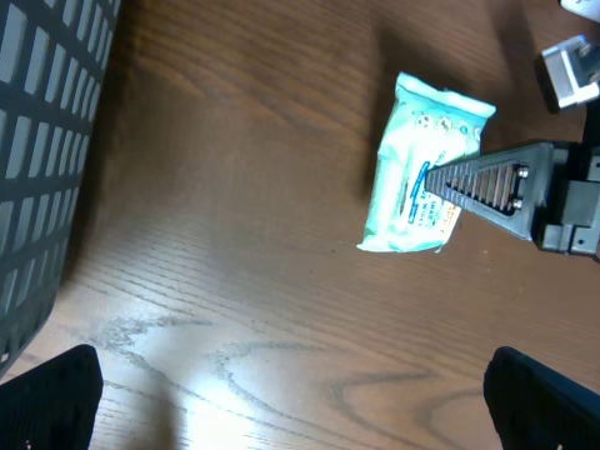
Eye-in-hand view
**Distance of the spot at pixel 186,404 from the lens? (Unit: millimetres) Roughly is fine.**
356 millimeters

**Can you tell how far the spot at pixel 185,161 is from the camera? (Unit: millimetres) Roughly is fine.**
332 millimeters

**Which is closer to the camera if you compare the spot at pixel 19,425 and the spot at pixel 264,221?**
the spot at pixel 19,425

